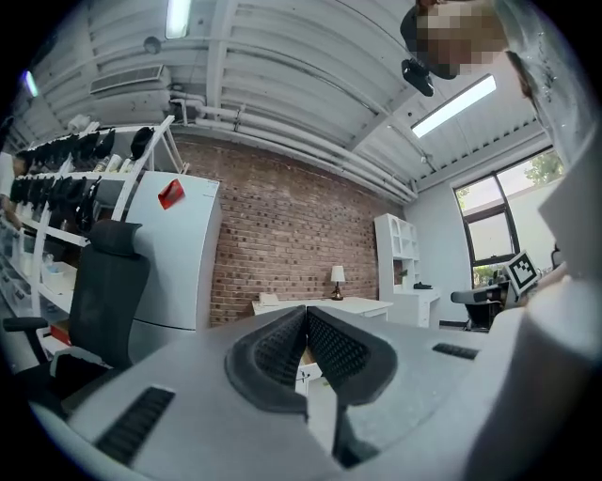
Measured from the camera, the surface at <258, 149> is 5.2 ft away.
Comparing how far the surface at <202, 189> and the surface at <218, 124> are from the camera, the nearer is the surface at <202, 189>.
The surface at <218, 124> lies at a distance from the surface at <286, 258> of about 5.4 ft.
The camera sees the surface at <267, 203> at a depth of 4.9 ft.
The surface at <187, 224> and the surface at <258, 149> sit about 4.6 ft from each other.
The surface at <286, 258> sits 4.8 ft from the camera.
